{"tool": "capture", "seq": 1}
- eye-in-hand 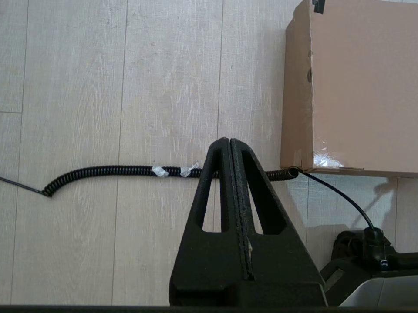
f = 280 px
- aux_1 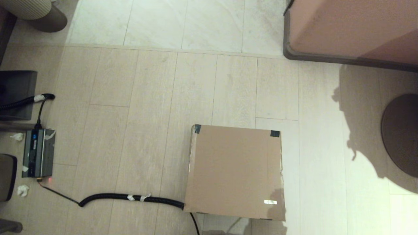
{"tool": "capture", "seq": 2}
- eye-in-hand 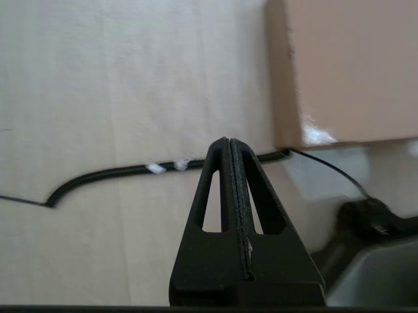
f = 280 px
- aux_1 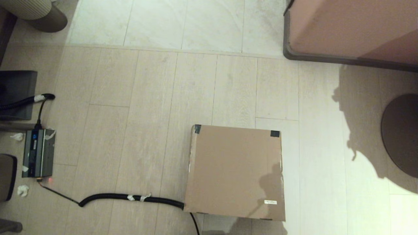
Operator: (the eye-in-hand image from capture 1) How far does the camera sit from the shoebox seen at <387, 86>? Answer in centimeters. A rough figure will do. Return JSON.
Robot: {"answer_cm": 49}
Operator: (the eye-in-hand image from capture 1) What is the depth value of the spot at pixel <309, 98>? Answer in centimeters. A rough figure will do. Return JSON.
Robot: {"answer_cm": 49}
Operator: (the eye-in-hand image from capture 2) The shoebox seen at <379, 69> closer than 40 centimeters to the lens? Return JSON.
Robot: {"answer": false}
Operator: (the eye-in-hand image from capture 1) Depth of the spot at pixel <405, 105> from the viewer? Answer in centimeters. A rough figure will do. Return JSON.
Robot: {"answer_cm": 49}
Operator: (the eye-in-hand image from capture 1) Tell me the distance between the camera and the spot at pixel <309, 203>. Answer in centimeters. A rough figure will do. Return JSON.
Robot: {"answer_cm": 63}
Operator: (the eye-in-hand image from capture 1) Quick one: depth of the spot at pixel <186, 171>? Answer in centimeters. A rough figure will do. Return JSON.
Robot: {"answer_cm": 60}
